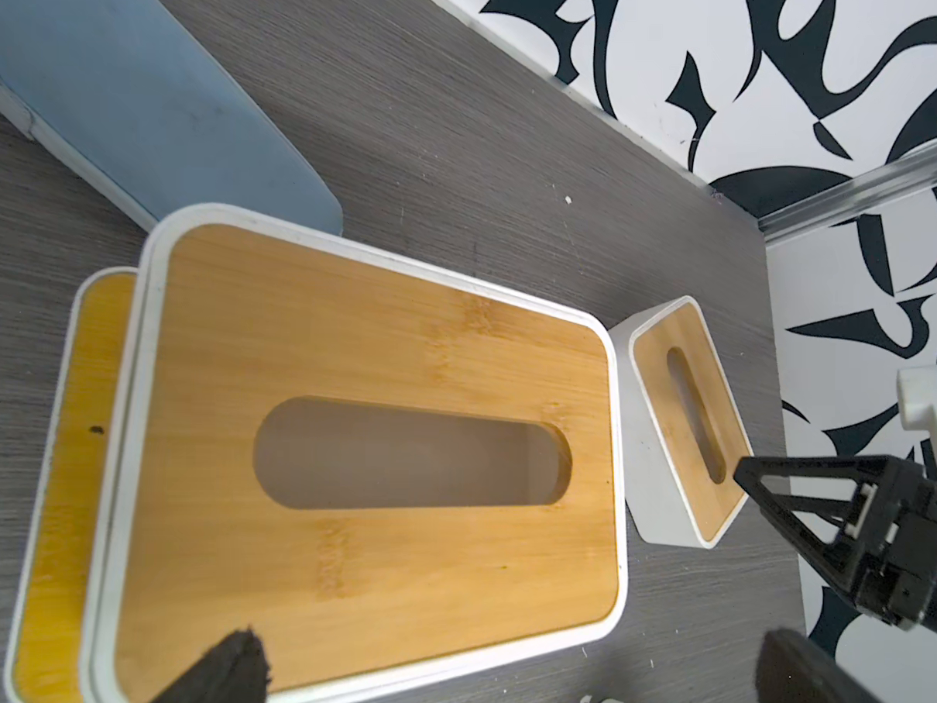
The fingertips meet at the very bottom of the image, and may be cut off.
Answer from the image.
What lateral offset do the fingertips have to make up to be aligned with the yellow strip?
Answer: 13.3cm left.
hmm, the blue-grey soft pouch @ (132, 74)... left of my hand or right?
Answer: Left.
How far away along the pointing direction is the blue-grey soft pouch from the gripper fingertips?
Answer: 20.3cm.
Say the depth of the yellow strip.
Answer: 15.8cm.
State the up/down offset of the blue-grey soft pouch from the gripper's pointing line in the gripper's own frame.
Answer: 9.4cm up.
